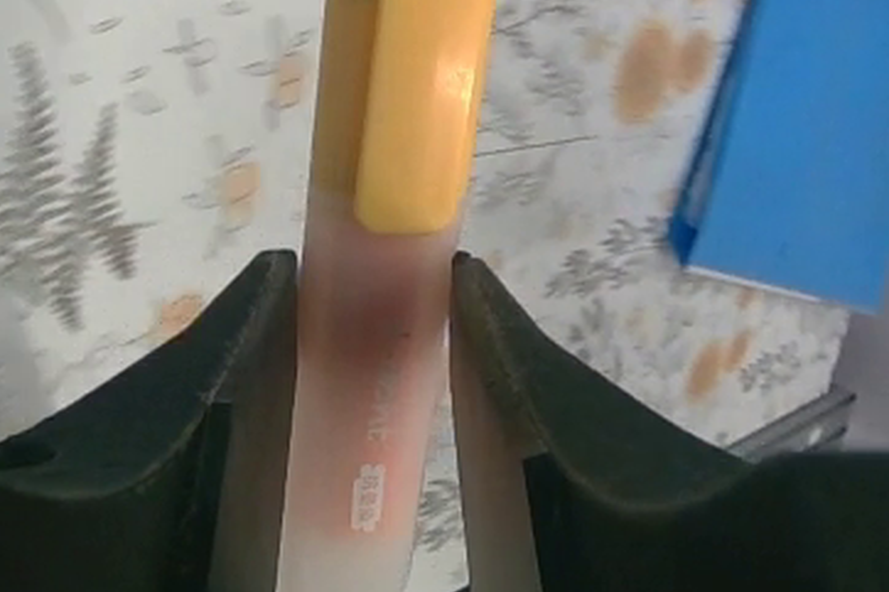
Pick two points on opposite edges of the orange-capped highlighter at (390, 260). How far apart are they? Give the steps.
Actual size ≈ 2.0 cm
Opposite edges: (305, 252), (447, 266)
Apparent size = √((447 − 305)² + (266 − 252)²) = 143 px
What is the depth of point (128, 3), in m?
0.240
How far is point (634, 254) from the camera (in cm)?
45.8
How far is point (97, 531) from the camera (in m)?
0.045
